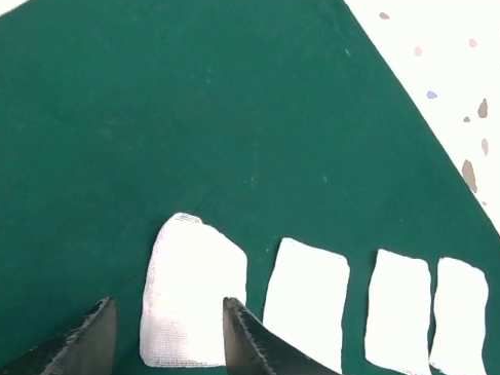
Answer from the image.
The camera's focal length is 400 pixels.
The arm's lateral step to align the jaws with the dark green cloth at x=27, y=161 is 2.3 in left.
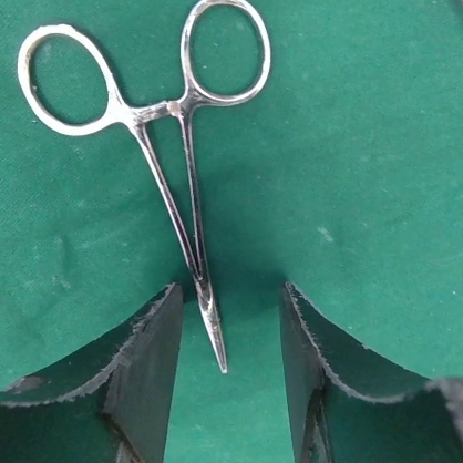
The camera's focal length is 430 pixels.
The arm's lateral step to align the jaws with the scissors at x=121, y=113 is 1.1 in left.
